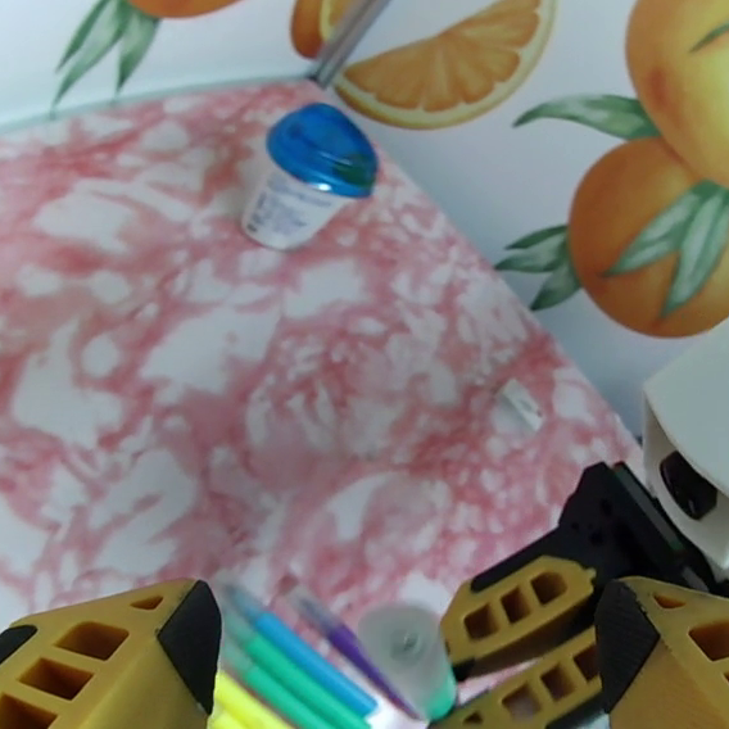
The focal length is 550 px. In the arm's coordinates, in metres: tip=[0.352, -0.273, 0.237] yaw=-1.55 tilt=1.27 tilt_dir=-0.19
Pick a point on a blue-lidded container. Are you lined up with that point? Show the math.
Blue-lidded container: pixel (317, 166)
Going straight down, the gripper lands at: (171, 671)
Offset right in the image ≈ -0.001 m
Offset up in the image ≈ 0.334 m
Image right, in the arm's axes = (cos(yaw), sin(yaw)) = (cos(-1.55), sin(-1.55)) = (0.021, -1.000)
Image up, in the arm's axes = (-sin(yaw), cos(yaw)) = (1.000, 0.021)
Move = offset right × image right + offset up × image up = -0.001 × (0.021, -1.000) + 0.334 × (1.000, 0.021) = (0.334, 0.008) m
Target = tip + move = (0.352, -0.273) + (0.334, 0.008) = (0.686, -0.265) m
Distance to move = √(0.334² + 0.008²) = 0.334 m
Lined up (within 0.02 m)? 0.334 ≥ 0.02, so no
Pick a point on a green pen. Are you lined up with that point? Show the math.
Green pen: pixel (261, 651)
Going straight down, the gripper lands at: (171, 671)
Offset right in the image ≈ 0.049 m
Offset up in the image ≈ 0.024 m
Image right, in the arm's axes = (cos(yaw), sin(yaw)) = (cos(-1.55), sin(-1.55)) = (0.021, -1.000)
Image up, in the arm's axes = (-sin(yaw), cos(yaw)) = (1.000, 0.021)
Move = offset right × image right + offset up × image up = 0.049 × (0.021, -1.000) + 0.024 × (1.000, 0.021) = (0.025, -0.048) m
Target = tip + move = (0.352, -0.273) + (0.025, -0.048) = (0.377, -0.321) m
Distance to move = √(0.025² + (-0.048)²) = 0.054 m
Lined up (within 0.02 m)? 0.054 ≥ 0.02, so no
